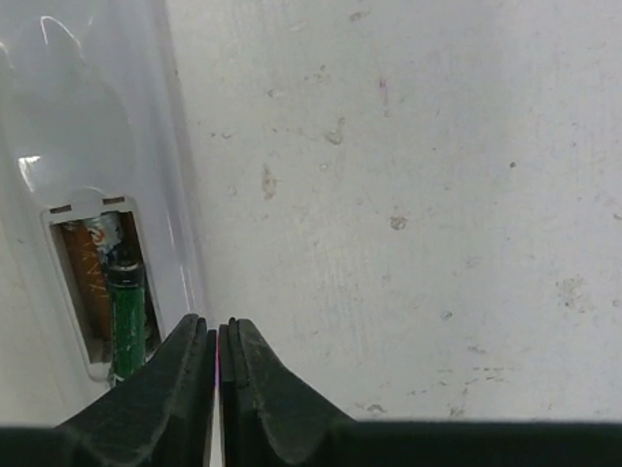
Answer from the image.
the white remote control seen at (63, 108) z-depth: 13 cm.
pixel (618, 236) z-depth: 22 cm.
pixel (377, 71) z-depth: 17 cm.
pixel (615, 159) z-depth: 20 cm.
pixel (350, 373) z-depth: 22 cm.
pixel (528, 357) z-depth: 23 cm.
